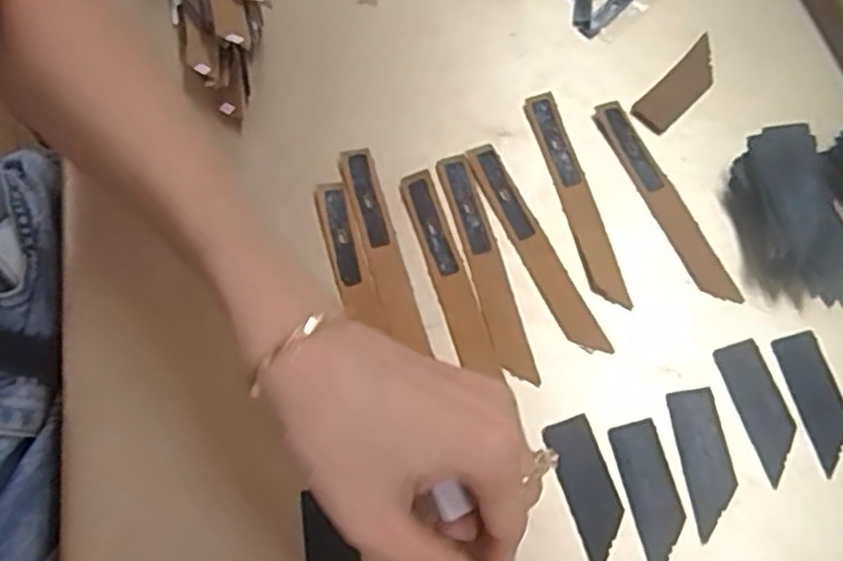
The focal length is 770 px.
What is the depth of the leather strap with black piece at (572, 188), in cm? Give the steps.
Endpoints: (536, 95), (615, 304)
Physical size ≈ 11.6 cm
Size in the image = √((615 − 536)² + (304 − 95)²) = 223 px
Distance = focal length × physical size ÷ size in the image = 770 × 11.6 ÷ 223 = 40.1 cm
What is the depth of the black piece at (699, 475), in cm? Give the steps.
Endpoints: (670, 393), (708, 542)
Physical size ≈ 7.0 cm
Size in the image = √((708 − 670)² + (542 − 393)²) = 154 px
Distance = focal length × physical size ÷ size in the image = 770 × 7.0 ÷ 154 = 35.0 cm
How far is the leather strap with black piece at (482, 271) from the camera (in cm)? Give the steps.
Endpoints: (450, 158), (523, 381)
Physical size ≈ 11.7 cm
Size in the image = √((523 − 450)² + (381 − 158)²) = 235 px
Distance = focal length × physical size ÷ size in the image = 770 × 11.7 ÷ 235 = 38.3 cm
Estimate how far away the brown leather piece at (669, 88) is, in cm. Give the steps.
Endpoints: (709, 38), (632, 116)
Physical size ≈ 6.2 cm
Size in the image = √((709 − 632)² + (116 − 38)²) = 110 px
Distance = focal length × physical size ÷ size in the image = 770 × 6.2 ÷ 110 = 43.4 cm
